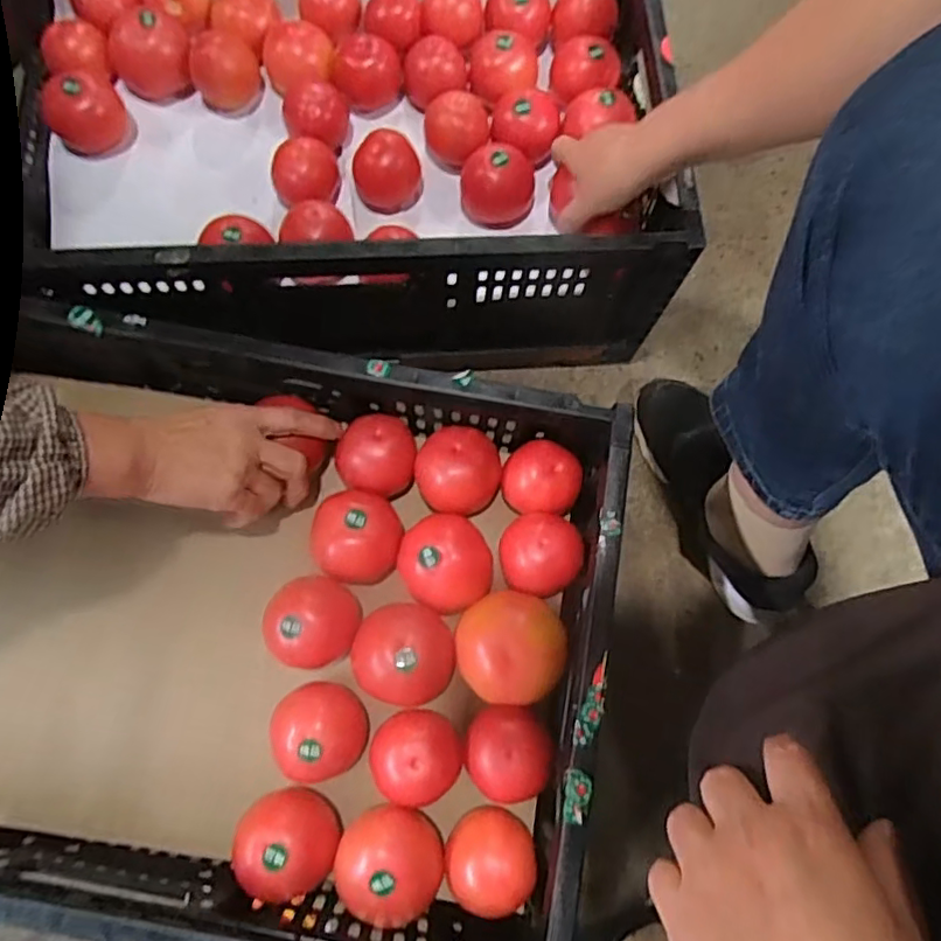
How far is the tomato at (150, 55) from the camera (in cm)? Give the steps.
Endpoints: (150, 8), (150, 102)
Physical span: about 9.3 cm
Span in pixels = 102 - 8 = 94 px
Focal length: about 660 px
Distance from the camera = focal length * physical span / span in pixels = 660 * 9.3 / 94 = 65.3 cm
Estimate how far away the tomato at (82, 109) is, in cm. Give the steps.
Endpoints: (42, 116), (131, 116)
Physical span: about 8.5 cm
Span in pixels = 131 - 42 = 89 px
Distance from the camera = focal length * physical span / span in pixels = 660 * 8.5 / 89 = 63.0 cm
